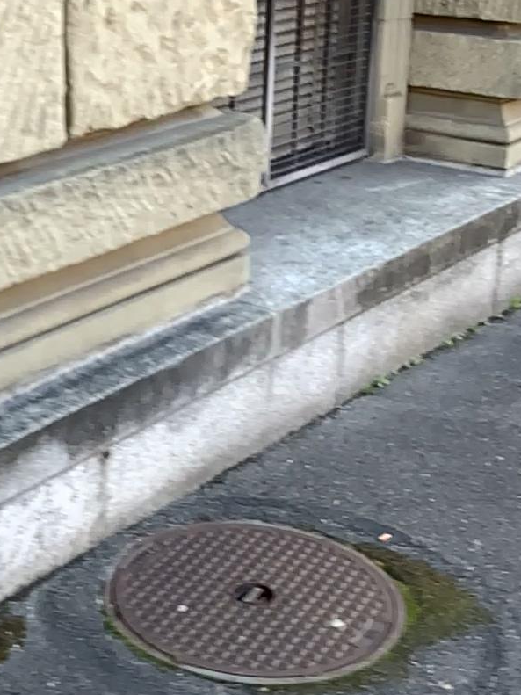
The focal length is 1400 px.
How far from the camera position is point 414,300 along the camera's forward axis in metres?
4.55

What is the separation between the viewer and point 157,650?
9.38ft

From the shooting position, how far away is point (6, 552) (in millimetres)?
3058

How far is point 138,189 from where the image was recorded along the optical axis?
3.30 meters

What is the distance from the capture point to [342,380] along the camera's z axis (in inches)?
163

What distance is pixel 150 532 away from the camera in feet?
11.0

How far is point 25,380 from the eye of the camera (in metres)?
3.15

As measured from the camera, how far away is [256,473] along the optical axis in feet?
12.2
